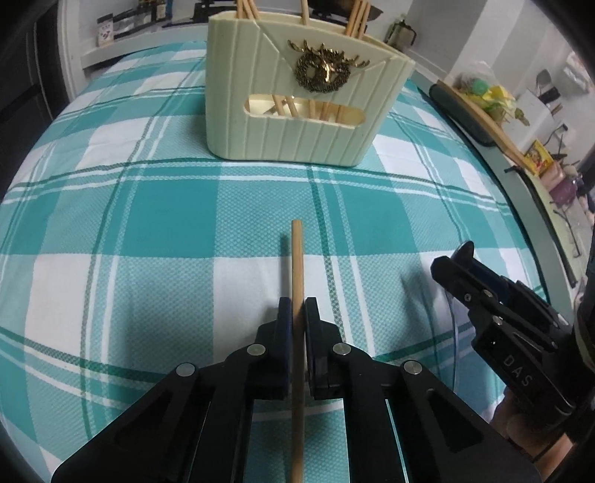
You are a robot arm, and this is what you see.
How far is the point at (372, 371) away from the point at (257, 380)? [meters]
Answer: 0.039 m or so.
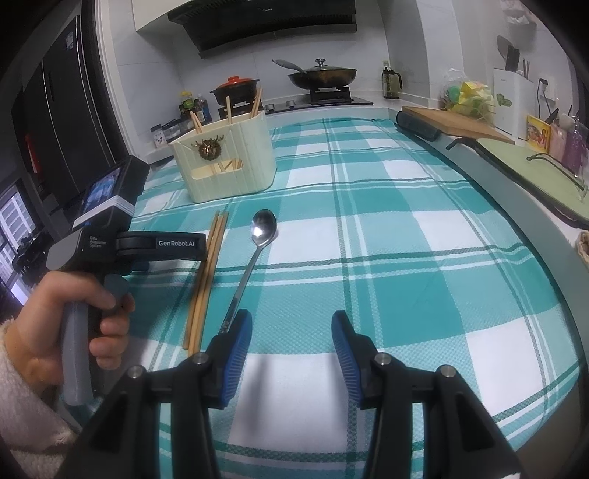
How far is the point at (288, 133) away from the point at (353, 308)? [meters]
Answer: 0.636 m or so.
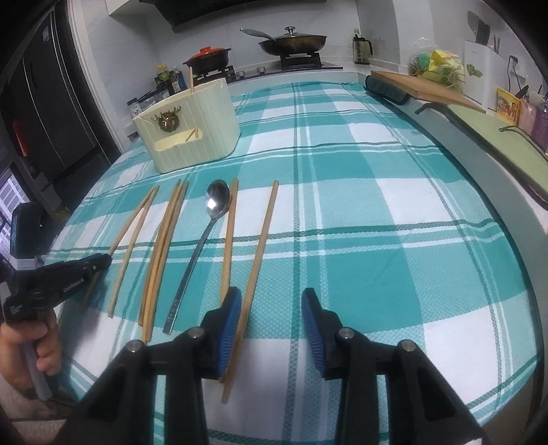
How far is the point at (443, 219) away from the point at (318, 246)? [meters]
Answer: 0.143 m or so.
